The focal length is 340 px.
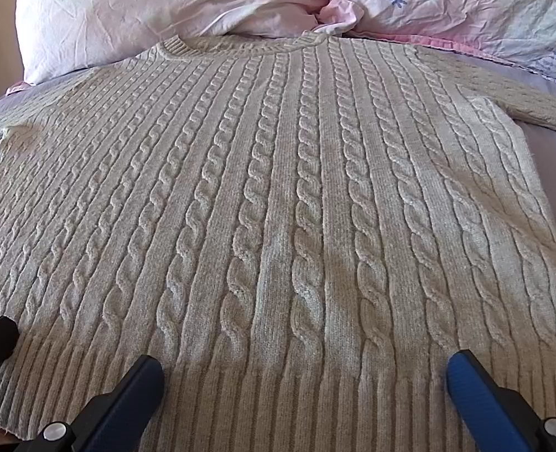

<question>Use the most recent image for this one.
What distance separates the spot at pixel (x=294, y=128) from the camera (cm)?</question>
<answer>21.9 cm.</answer>
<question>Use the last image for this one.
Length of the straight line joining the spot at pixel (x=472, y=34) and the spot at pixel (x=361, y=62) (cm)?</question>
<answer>21.6 cm.</answer>
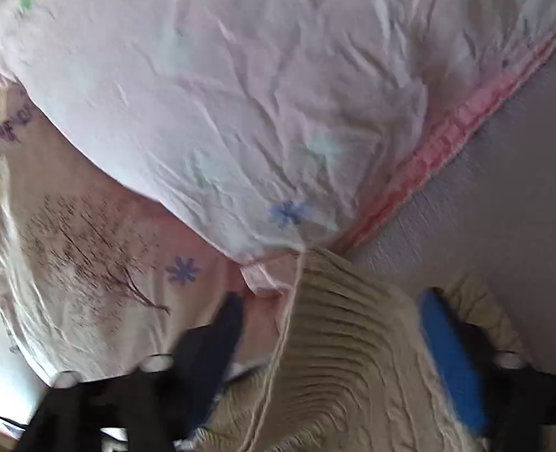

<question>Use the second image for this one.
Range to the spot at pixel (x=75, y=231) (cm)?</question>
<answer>23.6 cm.</answer>
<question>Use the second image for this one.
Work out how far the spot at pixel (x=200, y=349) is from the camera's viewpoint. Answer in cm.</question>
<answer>8.5 cm.</answer>
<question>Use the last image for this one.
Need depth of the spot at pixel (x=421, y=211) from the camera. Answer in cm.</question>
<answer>19.0 cm.</answer>
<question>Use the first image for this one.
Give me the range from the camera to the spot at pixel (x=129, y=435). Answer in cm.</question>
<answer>7.7 cm.</answer>
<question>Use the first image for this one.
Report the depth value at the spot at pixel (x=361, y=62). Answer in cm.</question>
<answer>31.9 cm.</answer>
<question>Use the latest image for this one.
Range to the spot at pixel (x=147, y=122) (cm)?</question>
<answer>14.4 cm.</answer>
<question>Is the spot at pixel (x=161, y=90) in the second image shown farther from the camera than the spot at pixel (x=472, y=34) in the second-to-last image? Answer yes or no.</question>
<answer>No.</answer>
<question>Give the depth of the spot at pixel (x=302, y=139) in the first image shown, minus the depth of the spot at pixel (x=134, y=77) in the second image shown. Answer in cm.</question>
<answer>8.2 cm.</answer>
